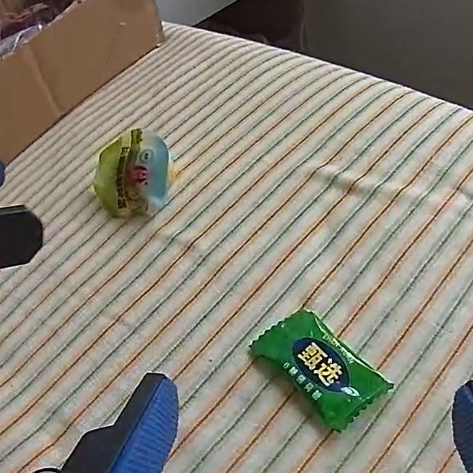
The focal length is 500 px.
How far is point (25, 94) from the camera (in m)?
0.244
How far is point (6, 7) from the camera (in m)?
0.334
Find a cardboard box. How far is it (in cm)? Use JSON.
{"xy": [22, 93], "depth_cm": 24.1}
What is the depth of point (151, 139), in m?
0.213
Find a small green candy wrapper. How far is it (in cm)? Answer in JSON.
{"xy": [324, 367], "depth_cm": 16.3}
